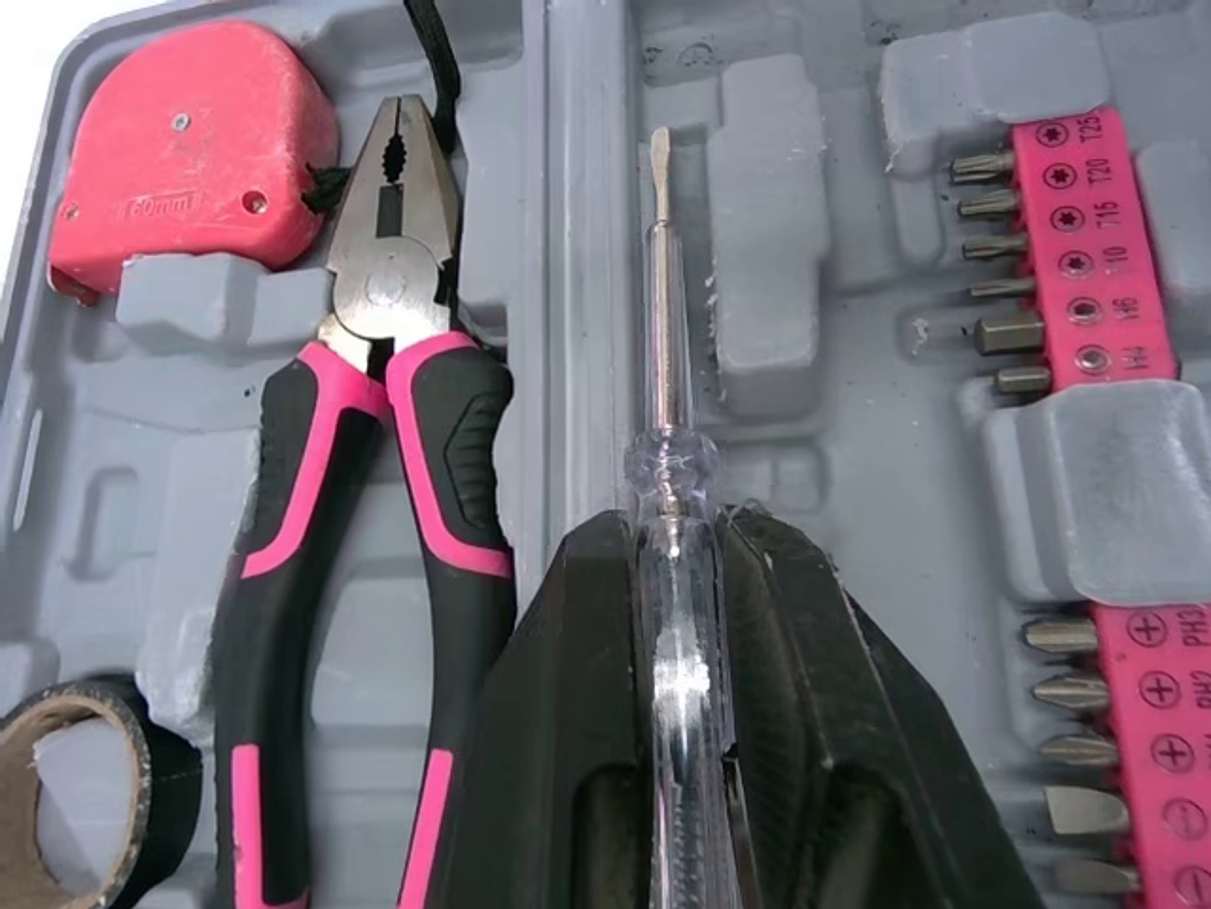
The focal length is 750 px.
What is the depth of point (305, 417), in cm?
13.1
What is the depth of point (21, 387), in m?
0.15
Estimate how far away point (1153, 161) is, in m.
0.11
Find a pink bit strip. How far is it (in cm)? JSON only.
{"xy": [481, 559], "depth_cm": 12.0}
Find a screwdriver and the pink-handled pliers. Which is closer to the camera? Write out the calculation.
Screwdriver: at (670, 459), depth ≈ 10.1 cm
Pink-handled pliers: at (392, 351), depth ≈ 14.0 cm
Comparison: 10.1 < 14.0
Answer: screwdriver
